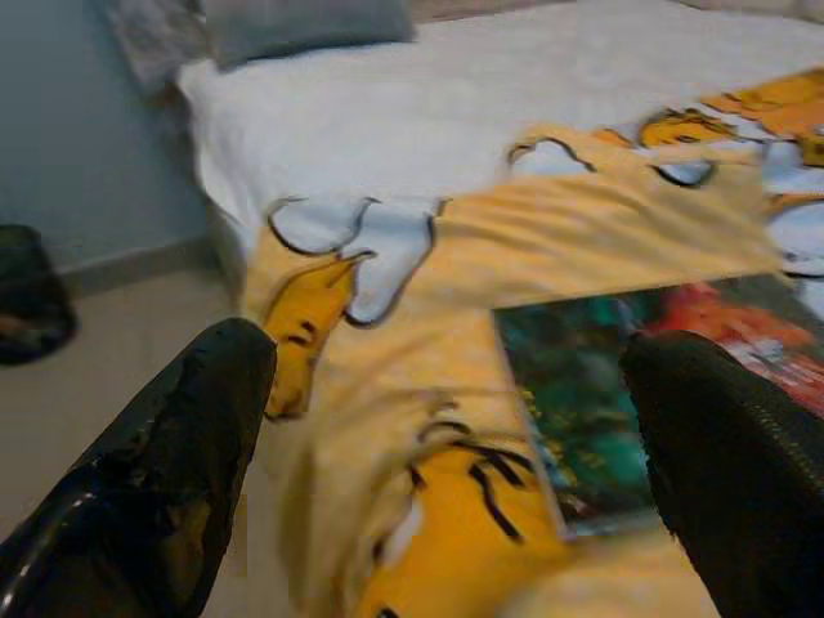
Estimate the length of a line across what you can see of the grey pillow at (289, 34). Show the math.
Real size ~ 38.0 cm
Endpoints: (209, 34), (412, 34)
Apparent size = 412 - 209 = 203 px
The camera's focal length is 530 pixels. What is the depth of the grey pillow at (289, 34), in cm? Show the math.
Depth = focal length * real size / apparent size = 530 * 38.0 / 203 = 99.2 cm
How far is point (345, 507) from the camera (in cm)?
31.1
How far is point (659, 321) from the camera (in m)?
0.327
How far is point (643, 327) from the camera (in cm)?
32.4
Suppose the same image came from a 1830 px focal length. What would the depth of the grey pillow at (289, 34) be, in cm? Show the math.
Depth = focal length * real size / apparent size = 1830 * 38.0 / 203 = 342.6 cm
